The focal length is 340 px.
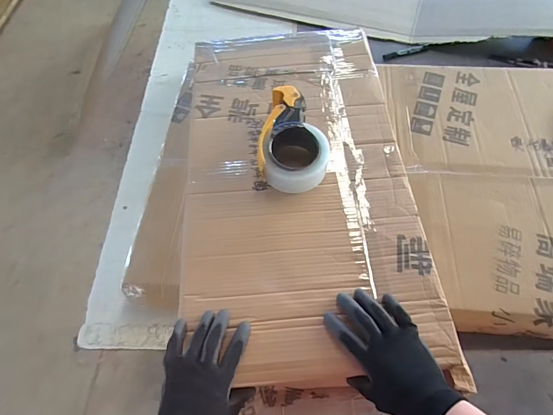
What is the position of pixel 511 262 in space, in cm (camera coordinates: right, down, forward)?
(38.2, 8.9, 55.4)

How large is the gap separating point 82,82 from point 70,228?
3.139ft

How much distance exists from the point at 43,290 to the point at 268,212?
4.164ft

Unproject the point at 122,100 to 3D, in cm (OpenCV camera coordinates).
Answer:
(-83.9, -58.4, 185.1)

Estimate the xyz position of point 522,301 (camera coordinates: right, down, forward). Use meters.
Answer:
(0.377, 0.144, 0.523)

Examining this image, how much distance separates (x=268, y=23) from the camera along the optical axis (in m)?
1.025

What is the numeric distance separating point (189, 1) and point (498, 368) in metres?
1.532

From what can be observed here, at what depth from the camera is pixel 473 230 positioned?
0.580 meters

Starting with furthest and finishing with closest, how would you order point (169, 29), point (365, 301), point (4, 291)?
point (4, 291) → point (169, 29) → point (365, 301)

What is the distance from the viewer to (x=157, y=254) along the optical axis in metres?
0.583

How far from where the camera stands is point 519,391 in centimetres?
104.0

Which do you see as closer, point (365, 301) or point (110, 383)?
point (365, 301)

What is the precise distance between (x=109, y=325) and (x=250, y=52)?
23.98 inches

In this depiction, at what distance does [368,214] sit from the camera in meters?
0.535

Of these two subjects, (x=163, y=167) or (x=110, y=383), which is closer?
(x=163, y=167)

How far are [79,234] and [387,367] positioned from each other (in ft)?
5.019

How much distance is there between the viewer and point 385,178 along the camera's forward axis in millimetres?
569

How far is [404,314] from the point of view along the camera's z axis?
442 mm

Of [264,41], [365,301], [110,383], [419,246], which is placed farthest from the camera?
[110,383]

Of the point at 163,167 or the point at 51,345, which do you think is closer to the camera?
the point at 163,167

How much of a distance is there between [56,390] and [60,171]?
0.899 meters

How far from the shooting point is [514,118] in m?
0.703

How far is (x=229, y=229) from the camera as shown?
21.37 inches
